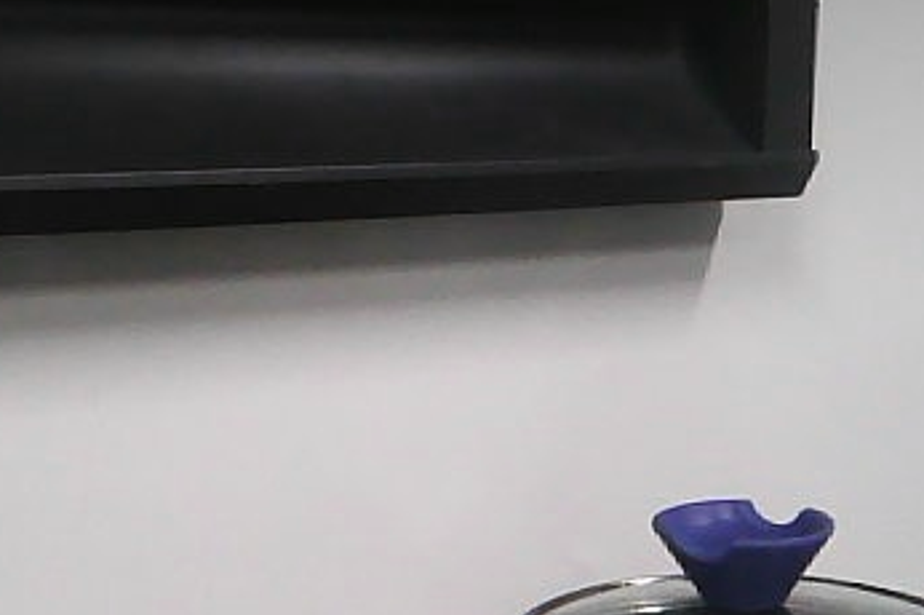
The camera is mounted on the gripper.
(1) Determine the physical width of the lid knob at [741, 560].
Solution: Roughly 4.8cm.
